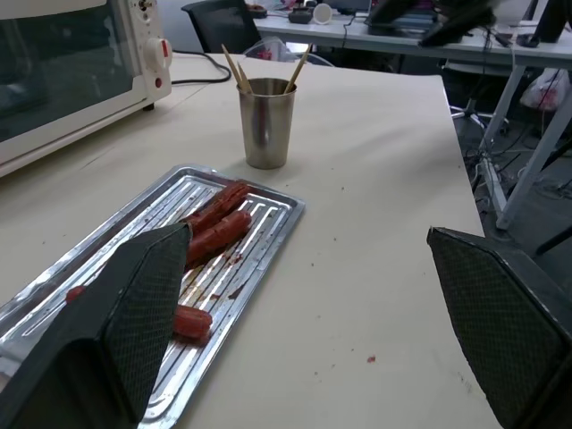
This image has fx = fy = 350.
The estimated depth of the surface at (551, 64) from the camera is 1025 millimeters.
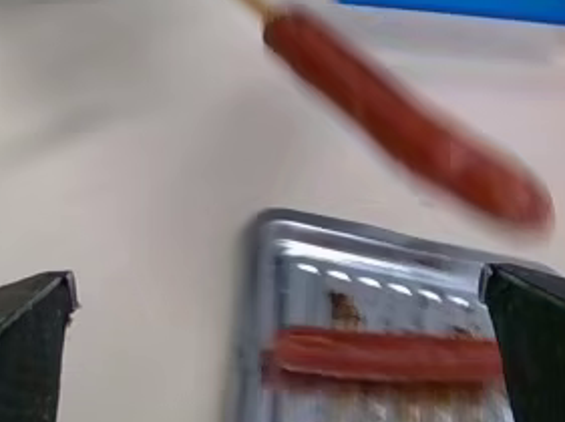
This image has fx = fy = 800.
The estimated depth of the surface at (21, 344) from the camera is 77 millimeters.
